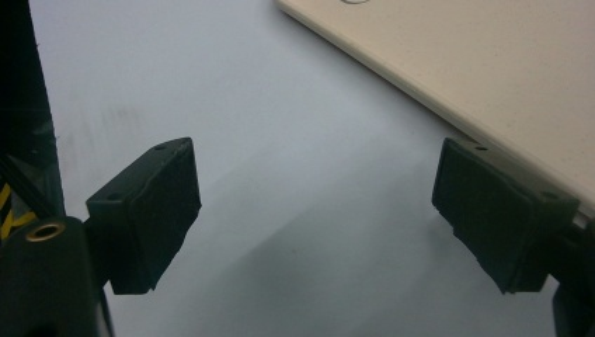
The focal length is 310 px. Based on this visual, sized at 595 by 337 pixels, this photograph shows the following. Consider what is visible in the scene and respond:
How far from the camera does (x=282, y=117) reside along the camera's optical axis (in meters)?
0.149

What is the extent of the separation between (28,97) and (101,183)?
1.332 m

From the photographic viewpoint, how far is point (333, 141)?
13.5 centimetres

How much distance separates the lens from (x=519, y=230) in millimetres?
68

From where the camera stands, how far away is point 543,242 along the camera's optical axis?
0.219ft

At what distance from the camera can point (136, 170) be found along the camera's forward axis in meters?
0.079

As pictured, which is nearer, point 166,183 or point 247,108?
point 166,183

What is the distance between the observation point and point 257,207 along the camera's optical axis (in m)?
0.130

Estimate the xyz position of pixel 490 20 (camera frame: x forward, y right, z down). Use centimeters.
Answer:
(13.8, 8.8, -6.8)

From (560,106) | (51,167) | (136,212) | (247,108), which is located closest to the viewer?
(136,212)

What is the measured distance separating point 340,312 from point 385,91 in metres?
0.095

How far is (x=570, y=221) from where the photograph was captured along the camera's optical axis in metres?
0.065

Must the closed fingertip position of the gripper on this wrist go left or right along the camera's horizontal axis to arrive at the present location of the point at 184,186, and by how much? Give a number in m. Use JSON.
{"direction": "left", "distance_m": 0.039}

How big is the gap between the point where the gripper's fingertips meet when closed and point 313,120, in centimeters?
4.0

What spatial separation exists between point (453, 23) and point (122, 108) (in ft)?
0.612

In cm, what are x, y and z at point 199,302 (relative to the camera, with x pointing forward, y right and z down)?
(11.7, -3.8, 5.2)

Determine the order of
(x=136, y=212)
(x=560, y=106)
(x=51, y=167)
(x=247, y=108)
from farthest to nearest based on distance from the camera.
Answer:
(x=51, y=167), (x=247, y=108), (x=560, y=106), (x=136, y=212)

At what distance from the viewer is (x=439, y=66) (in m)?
0.134

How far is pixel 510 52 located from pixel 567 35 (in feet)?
0.072

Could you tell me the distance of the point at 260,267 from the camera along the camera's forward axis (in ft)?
0.386

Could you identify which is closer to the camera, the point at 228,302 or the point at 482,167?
the point at 482,167

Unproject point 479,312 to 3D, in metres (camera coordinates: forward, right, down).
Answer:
(0.094, 0.056, 0.044)

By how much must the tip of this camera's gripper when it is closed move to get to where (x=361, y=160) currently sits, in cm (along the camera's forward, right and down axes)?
(2.0, 2.2, 0.1)

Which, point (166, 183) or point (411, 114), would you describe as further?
point (411, 114)

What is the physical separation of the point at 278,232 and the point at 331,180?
3.0cm

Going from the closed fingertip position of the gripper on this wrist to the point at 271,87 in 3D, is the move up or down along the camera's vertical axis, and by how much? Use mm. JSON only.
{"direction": "up", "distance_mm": 38}

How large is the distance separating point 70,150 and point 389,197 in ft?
0.586
